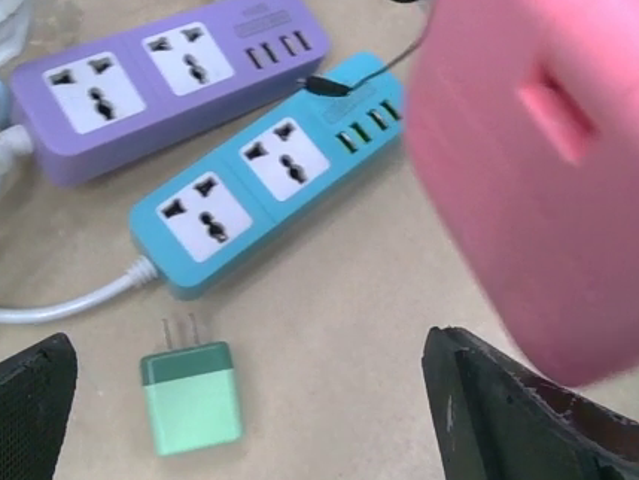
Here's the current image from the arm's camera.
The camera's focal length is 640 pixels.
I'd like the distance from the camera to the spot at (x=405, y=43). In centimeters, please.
38.6 cm
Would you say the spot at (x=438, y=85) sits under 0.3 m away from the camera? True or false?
True
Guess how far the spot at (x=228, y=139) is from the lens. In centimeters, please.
34.3 cm
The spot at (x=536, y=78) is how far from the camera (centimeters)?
9.1 cm
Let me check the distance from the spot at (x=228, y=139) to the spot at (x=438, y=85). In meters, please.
0.241 m
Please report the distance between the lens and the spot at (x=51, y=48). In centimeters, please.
33.6 cm
